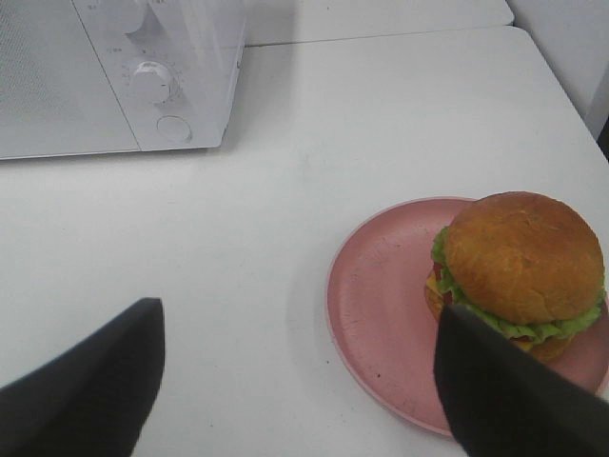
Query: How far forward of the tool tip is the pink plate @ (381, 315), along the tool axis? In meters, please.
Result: The pink plate @ (381, 315): 0.222 metres.
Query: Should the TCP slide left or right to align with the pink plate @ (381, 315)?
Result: Right, judging by the image.
